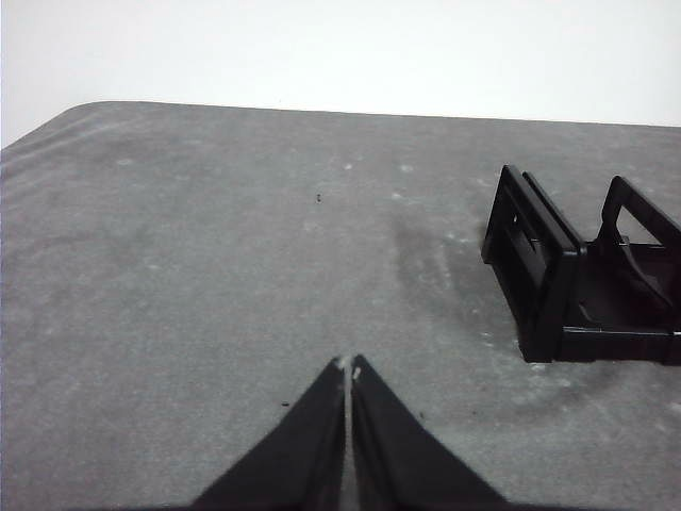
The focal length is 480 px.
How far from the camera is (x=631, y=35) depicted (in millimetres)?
641

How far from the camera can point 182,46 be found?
2.151 feet

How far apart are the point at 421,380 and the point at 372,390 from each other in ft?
0.60

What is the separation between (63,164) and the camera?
499 millimetres

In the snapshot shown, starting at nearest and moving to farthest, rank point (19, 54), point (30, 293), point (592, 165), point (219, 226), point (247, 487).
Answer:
point (247, 487) < point (30, 293) < point (219, 226) < point (592, 165) < point (19, 54)

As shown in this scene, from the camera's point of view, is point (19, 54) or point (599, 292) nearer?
point (599, 292)

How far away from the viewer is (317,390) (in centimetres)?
10.2

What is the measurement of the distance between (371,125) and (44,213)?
40.4 cm

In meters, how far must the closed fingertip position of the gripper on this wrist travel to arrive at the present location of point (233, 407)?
0.15

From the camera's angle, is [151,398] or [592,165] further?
[592,165]

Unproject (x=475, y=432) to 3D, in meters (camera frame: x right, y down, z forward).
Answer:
(0.064, 0.090, 0.247)

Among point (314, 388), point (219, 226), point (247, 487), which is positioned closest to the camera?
point (247, 487)

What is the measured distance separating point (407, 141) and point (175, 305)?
39.1 cm

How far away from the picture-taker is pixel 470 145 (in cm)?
60.9

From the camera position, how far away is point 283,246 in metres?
0.39

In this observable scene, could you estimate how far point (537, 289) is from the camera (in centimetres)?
28.3

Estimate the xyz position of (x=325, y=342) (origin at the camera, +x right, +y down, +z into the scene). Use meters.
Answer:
(-0.015, 0.053, 0.298)

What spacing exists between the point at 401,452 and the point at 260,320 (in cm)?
24.2

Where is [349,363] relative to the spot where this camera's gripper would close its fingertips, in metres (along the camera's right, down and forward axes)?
(-0.001, 0.034, 0.162)

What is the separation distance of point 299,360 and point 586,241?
0.931 feet

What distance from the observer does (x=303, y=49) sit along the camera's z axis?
656mm

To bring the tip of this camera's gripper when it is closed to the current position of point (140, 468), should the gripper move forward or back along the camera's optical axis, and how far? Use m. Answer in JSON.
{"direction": "forward", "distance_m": 0.099}

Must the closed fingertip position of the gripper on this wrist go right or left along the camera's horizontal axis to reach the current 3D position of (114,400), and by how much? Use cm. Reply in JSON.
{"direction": "left", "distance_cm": 12.3}

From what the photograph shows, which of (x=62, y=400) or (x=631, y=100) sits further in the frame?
(x=631, y=100)

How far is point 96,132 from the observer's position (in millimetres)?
583

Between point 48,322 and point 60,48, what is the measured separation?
0.52 meters

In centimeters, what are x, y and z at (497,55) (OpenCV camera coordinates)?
(20.1, -27.1, 65.8)
